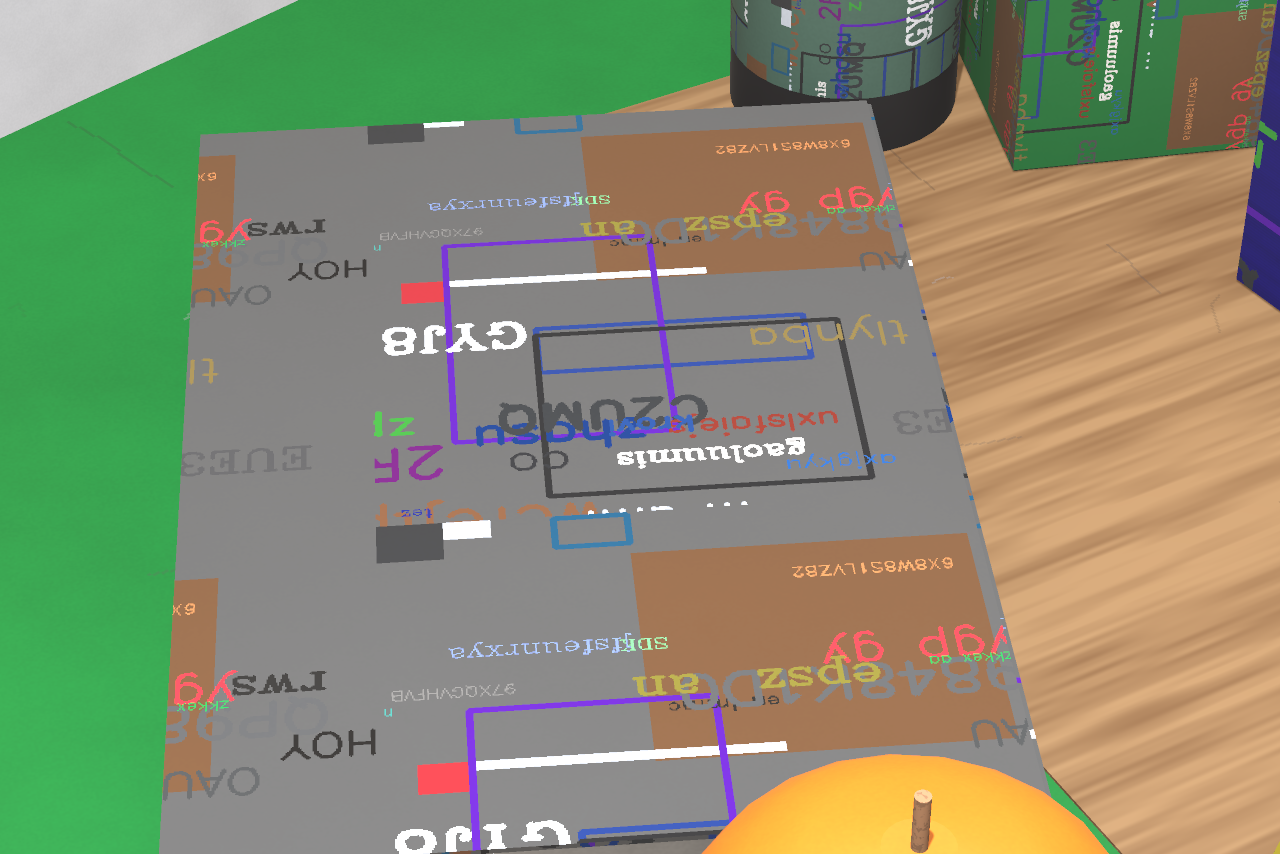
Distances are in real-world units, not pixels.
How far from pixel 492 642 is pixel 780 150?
0.163 m

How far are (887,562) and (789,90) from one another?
16.7 cm

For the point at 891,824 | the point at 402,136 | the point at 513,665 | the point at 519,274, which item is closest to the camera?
the point at 891,824

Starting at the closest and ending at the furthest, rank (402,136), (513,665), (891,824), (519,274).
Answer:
(891,824), (513,665), (519,274), (402,136)

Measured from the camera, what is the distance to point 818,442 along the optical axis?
0.561 meters

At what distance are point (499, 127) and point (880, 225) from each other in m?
0.089

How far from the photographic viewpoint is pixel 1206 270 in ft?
2.094

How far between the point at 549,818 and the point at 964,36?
27.8 cm

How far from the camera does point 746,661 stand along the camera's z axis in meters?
0.515

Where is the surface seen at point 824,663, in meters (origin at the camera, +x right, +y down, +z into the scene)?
(0.032, 0.041, 0.514)

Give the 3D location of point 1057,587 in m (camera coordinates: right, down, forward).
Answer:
(0.079, 0.030, 0.561)

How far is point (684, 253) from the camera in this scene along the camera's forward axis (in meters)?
0.608

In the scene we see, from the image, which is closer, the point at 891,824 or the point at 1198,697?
the point at 891,824

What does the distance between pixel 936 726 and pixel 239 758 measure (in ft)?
0.385

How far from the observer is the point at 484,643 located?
1.701 feet

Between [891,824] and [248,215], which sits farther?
[248,215]

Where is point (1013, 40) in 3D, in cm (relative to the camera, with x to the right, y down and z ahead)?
(8.2, -8.5, 65.4)

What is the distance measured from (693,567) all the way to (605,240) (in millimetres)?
102

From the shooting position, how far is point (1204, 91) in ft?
2.171

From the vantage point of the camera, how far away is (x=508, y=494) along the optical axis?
54.9cm

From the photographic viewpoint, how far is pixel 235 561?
0.536 metres

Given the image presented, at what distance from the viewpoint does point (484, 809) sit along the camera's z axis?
1.601 ft

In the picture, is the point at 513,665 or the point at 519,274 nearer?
the point at 513,665
